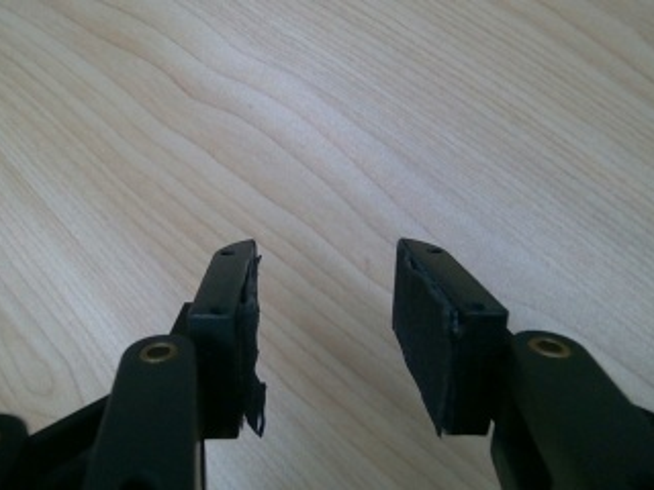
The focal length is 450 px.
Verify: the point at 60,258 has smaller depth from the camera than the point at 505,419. No
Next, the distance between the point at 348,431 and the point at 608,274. The distance is about 99 mm.
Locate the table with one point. 164,123
